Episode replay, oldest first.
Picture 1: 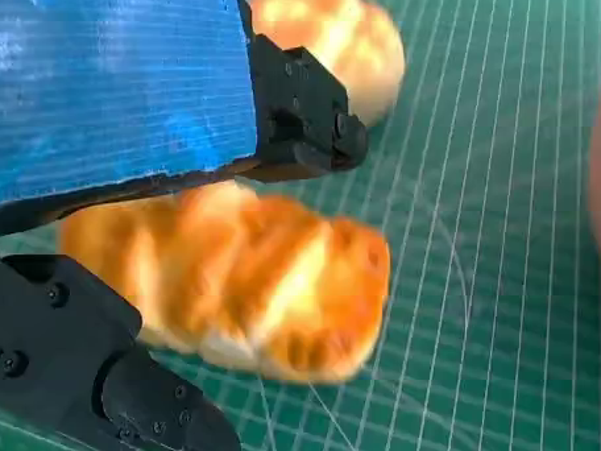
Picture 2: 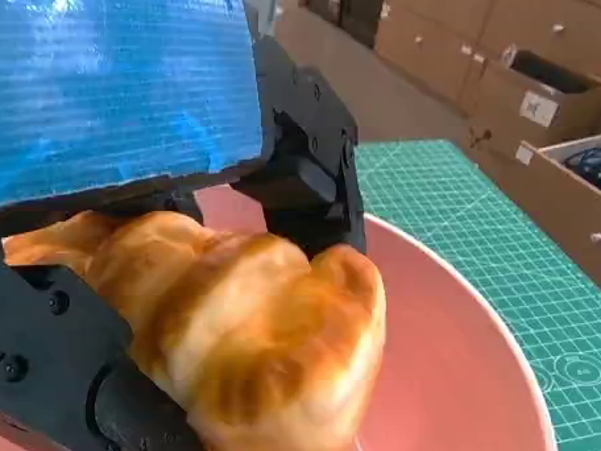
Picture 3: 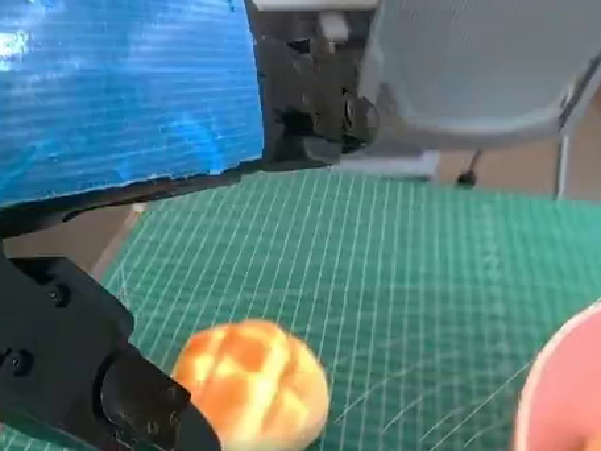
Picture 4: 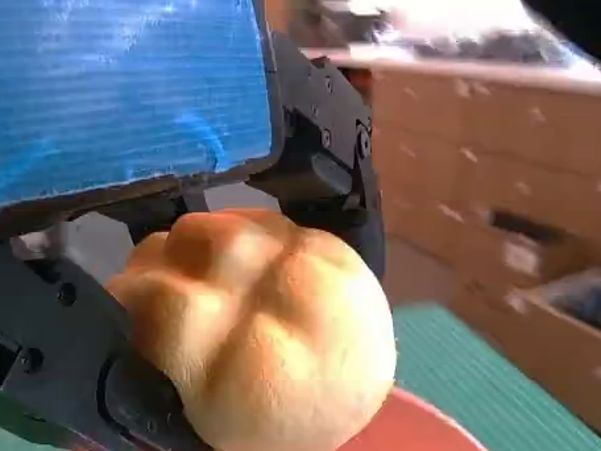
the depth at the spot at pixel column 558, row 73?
184.8 centimeters

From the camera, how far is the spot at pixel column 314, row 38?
310.7 centimeters

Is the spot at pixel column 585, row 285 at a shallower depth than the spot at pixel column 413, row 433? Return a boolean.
false

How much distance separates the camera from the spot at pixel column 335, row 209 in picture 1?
22.0 centimeters

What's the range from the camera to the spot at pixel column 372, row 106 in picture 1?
22.6 centimeters

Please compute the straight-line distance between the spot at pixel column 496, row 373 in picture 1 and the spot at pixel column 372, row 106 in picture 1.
11.8 centimeters

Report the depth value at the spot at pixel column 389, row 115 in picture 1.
25.4 centimeters

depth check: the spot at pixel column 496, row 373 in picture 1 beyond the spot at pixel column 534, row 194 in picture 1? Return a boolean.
false

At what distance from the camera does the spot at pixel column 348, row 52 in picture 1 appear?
21.1 centimeters

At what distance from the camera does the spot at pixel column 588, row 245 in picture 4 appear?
175.7 centimeters

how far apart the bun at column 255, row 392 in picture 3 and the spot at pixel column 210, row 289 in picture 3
12.2 centimeters

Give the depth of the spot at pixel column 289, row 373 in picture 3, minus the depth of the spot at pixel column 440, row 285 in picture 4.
-191.0 centimeters

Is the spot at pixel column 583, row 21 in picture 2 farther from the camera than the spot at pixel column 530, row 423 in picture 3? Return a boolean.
true

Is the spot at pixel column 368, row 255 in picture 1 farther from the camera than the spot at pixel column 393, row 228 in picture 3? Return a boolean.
false

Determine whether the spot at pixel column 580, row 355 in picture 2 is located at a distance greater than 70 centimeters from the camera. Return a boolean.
false

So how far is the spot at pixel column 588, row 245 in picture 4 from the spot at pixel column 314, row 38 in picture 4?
198.1 centimeters

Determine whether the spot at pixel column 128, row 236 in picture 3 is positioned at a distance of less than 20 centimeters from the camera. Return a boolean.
false

